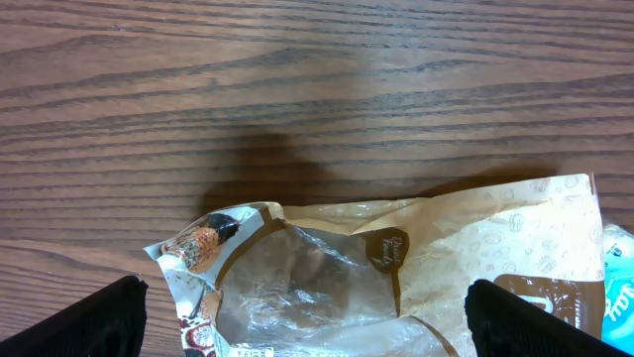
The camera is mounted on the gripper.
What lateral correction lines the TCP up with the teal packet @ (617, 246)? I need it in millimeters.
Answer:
133 mm to the right
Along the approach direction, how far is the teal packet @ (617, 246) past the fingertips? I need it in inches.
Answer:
about 1.7 in
